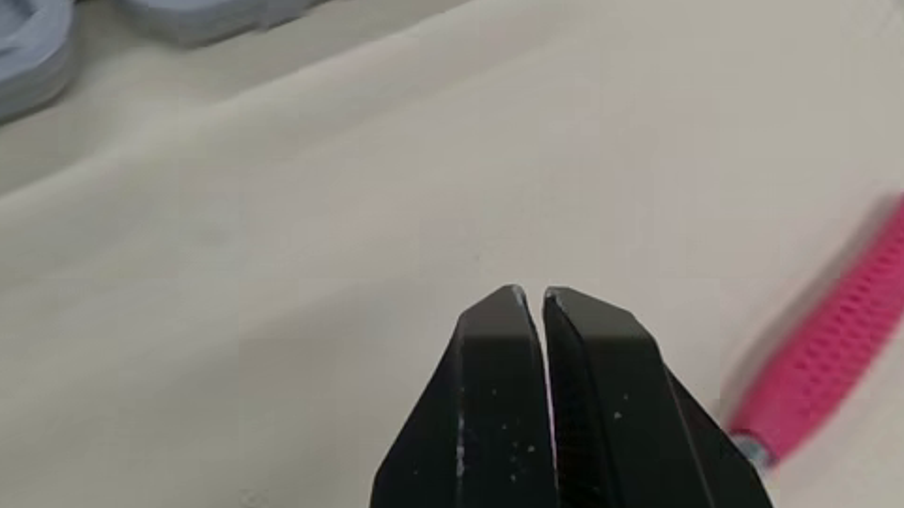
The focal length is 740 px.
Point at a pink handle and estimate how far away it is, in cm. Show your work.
Position in the image: (824, 360)
Opposite edges: (821, 303), (879, 351)
Apparent span = sqrt((879 - 821)^2 + (351 - 303)^2) = 75 px
Actual span ≈ 2.0 cm
Distance = focal length * actual span / apparent span = 740 * 2.0 / 75 = 19.7 cm
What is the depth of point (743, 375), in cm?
18.5
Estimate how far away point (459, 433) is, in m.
0.065
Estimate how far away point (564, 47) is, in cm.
19.8
